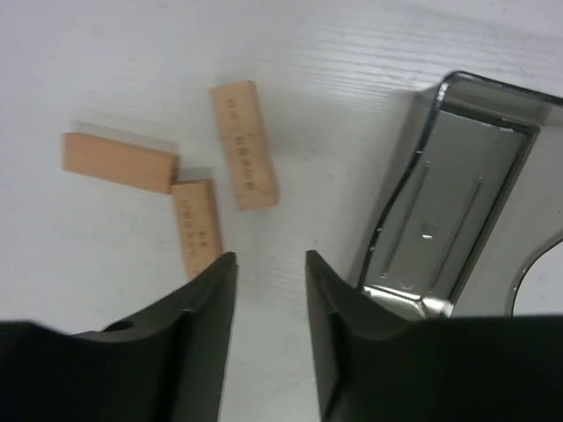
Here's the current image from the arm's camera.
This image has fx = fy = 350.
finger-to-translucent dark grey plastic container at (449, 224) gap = 0.126 metres
